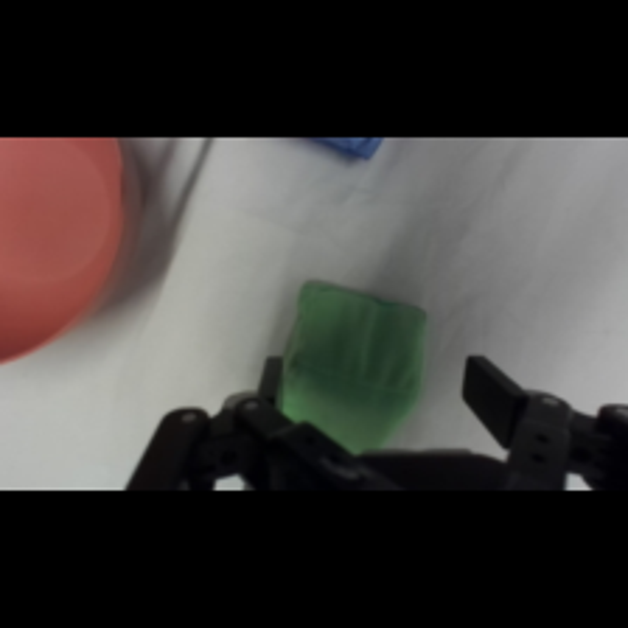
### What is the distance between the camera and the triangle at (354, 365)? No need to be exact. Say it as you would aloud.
One hundred eighty-eight millimetres

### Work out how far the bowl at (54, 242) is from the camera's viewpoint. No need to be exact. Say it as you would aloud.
Two hundred thirteen millimetres

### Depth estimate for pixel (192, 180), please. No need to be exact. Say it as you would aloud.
Two hundred eleven millimetres

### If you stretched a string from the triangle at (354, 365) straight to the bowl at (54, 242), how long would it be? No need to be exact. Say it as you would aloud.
Two hundred two millimetres

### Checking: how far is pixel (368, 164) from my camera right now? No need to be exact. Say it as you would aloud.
Two hundred eleven millimetres

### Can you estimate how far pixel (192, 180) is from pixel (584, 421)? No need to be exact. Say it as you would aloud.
Two hundred twenty-six millimetres

